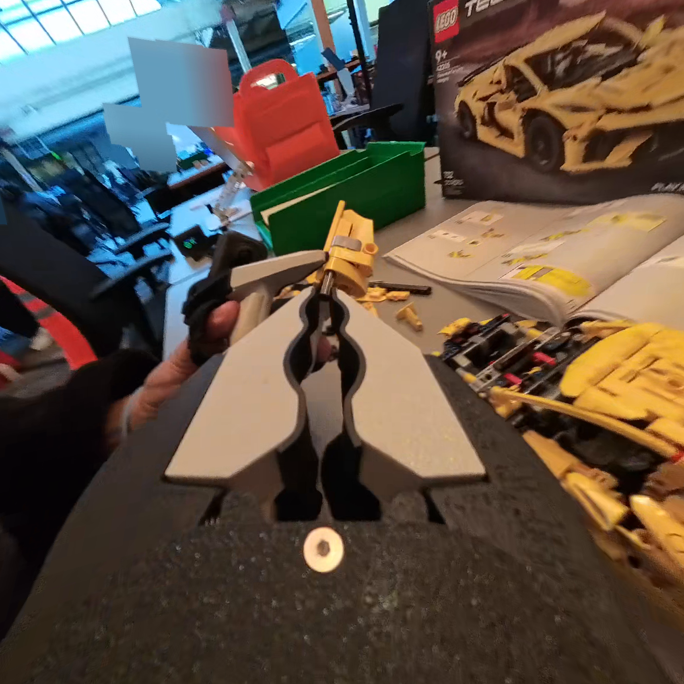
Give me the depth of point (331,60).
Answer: Roughly 2.97 m from the viewpoint.
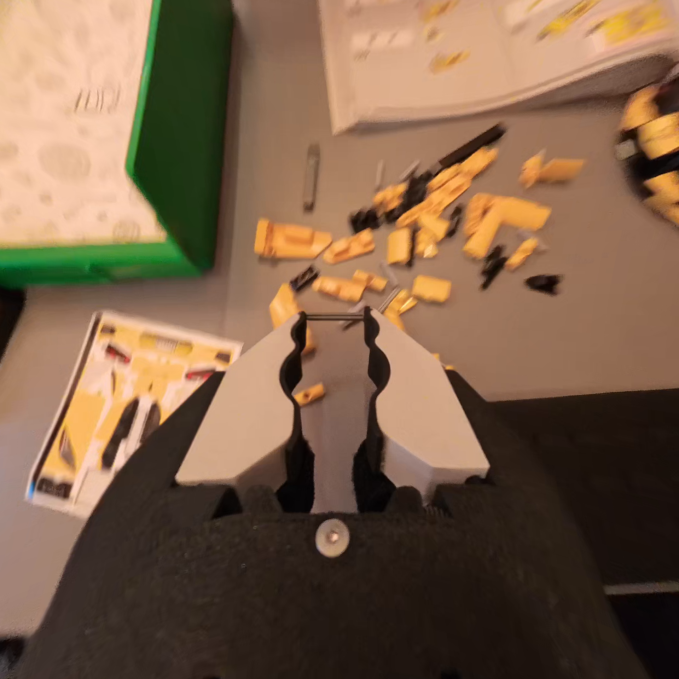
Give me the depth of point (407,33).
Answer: Roughly 0.25 m from the viewpoint.
